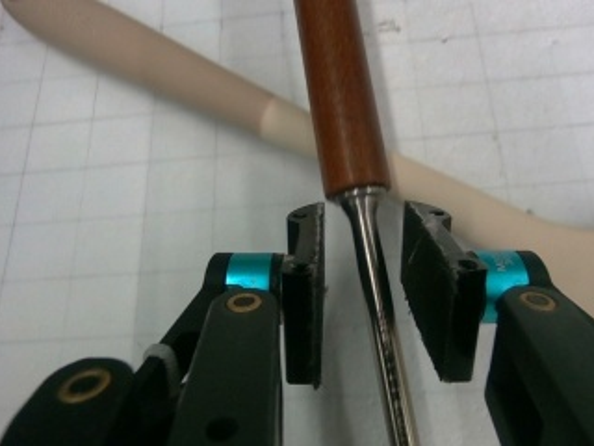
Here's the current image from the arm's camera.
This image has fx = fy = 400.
Input: Work out how far the reddish-brown wooden handle near x=344, y=91 is from the camera's viewpoint. Answer in mm. Roughly is fine. Format: JSON
Output: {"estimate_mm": 93}
Input: the depth at pixel x=297, y=372, in mm? Roughly is fine. Format: JSON
Output: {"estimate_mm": 75}
Input: Camera-to-pixel x=58, y=341 range, in mm? Roughly is fine. Format: JSON
Output: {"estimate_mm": 131}
Input: For this photo, is pixel x=201, y=235 or pixel x=342, y=93 closer to the camera? Format: JSON
Output: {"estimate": "pixel x=342, y=93"}
Input: distance camera pixel x=439, y=162
Answer in mm. Roughly is fine. Format: JSON
Output: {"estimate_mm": 129}
Input: Can you tell how far pixel x=162, y=407 is from the camera, in mm? Roughly is fine. Format: JSON
Output: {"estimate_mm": 60}
Input: Calculate the distance from the reddish-brown wooden handle near x=344, y=91 to pixel x=162, y=407. Answer in mm. Roughly is fine. Format: JSON
Output: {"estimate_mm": 73}
